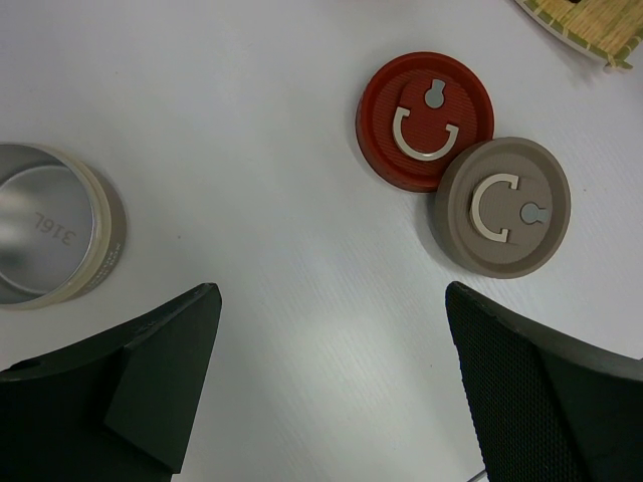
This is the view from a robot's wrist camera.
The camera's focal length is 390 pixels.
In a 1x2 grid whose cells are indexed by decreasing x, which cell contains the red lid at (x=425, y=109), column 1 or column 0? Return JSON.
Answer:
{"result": "column 0"}
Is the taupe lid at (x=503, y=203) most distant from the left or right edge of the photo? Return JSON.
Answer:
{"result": "left"}
